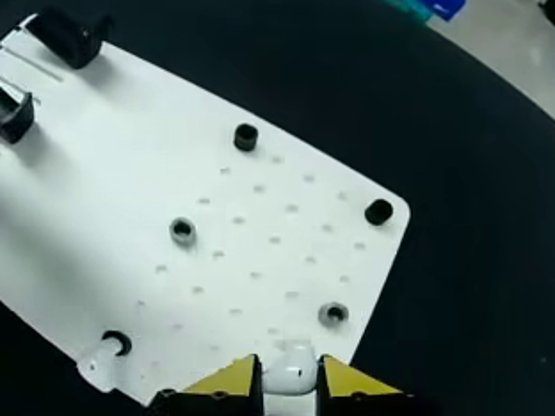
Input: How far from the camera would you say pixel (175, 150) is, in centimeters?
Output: I'd estimate 19.1 centimeters.
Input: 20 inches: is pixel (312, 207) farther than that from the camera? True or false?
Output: False.
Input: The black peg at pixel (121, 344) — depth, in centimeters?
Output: Approximately 14.6 centimeters.
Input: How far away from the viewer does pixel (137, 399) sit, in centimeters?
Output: Depth: 14.6 centimeters.
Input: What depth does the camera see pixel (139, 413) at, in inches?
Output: About 5.9 inches from the camera.
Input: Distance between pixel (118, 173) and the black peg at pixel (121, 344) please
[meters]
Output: They're about 0.085 meters apart.
